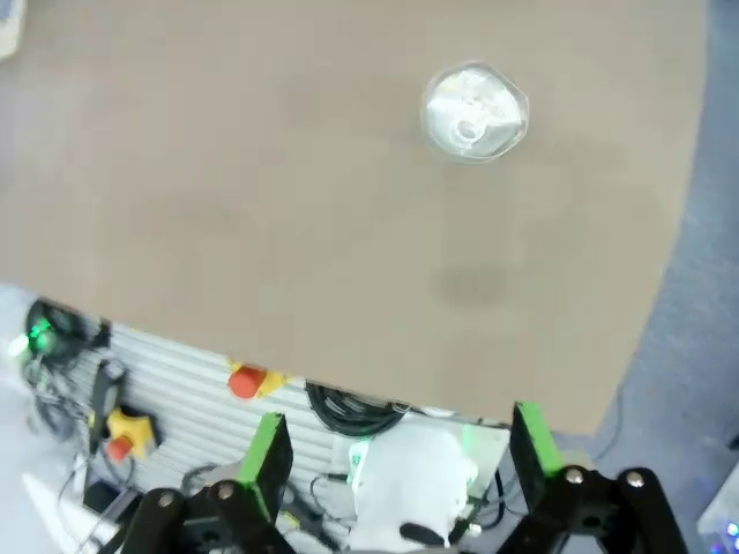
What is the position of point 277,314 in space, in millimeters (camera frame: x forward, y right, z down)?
(420, -83, 25)

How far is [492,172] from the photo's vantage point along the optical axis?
317 millimetres

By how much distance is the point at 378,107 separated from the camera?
0.326 metres

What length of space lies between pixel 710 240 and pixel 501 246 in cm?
125.8

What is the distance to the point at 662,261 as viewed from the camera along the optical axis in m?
0.293

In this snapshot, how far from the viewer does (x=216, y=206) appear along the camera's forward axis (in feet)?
1.316

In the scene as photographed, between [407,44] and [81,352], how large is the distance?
0.705 metres

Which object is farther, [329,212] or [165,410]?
[165,410]

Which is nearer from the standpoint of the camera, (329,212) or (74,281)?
(329,212)

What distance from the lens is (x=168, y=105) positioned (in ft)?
1.249

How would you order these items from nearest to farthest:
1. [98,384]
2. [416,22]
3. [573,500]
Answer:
[573,500]
[416,22]
[98,384]

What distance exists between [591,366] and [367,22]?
36.1 cm

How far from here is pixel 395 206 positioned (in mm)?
350

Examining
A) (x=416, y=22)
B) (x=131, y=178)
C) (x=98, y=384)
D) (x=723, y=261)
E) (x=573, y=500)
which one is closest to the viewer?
(x=573, y=500)

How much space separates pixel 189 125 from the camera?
38.0cm

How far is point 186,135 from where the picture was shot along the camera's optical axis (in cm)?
38.6

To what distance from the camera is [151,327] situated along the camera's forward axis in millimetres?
483

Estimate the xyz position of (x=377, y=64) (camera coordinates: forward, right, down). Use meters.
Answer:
(0.314, 0.014, -0.187)

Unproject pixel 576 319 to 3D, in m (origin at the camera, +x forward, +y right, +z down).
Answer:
(0.334, 0.190, 0.025)

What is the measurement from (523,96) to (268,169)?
23.2 centimetres

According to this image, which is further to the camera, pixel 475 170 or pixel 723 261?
pixel 723 261

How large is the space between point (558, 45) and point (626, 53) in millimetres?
59

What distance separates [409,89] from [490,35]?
0.267 feet
